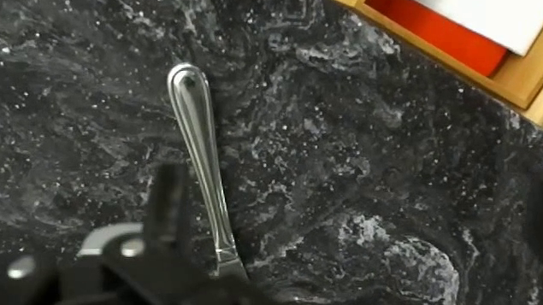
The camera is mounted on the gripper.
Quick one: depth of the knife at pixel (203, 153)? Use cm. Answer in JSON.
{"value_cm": 33}
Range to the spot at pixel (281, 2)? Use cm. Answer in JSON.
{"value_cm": 32}
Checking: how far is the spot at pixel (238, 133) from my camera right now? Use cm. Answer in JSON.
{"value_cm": 34}
